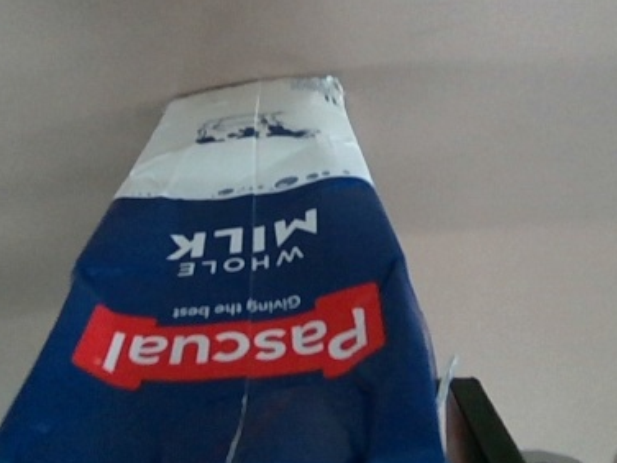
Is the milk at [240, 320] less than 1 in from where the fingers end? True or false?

False.

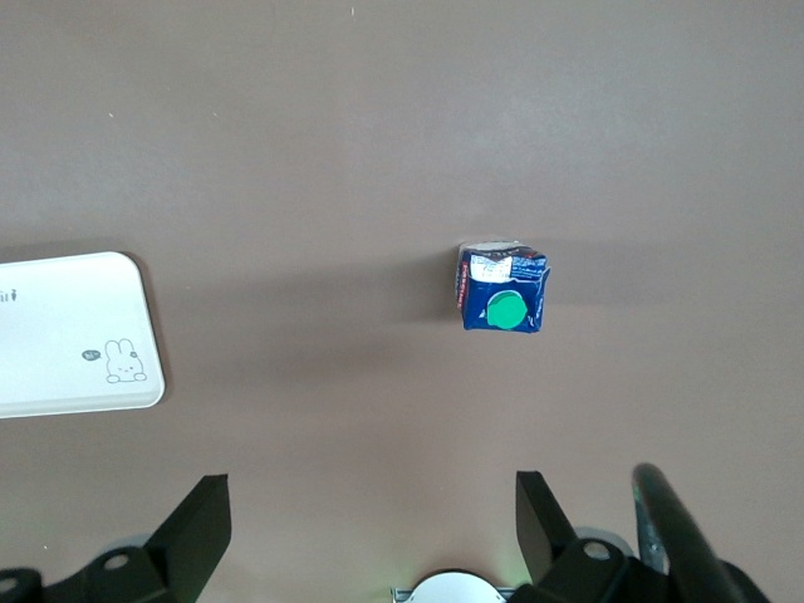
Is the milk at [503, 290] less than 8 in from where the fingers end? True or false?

False.

